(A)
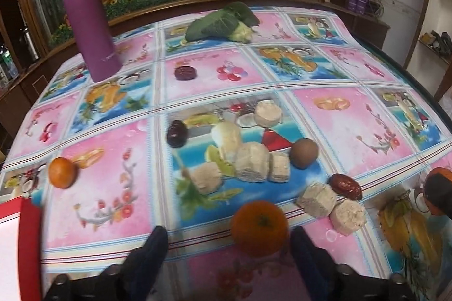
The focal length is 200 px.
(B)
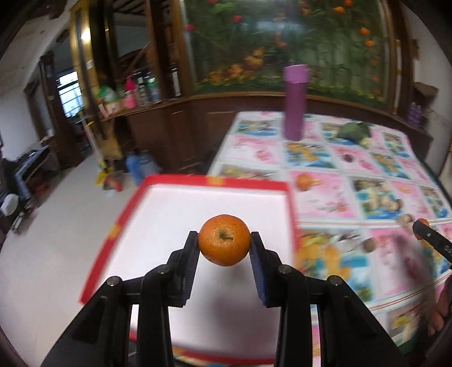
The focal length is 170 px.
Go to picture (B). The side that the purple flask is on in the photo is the right.
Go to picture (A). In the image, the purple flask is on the left.
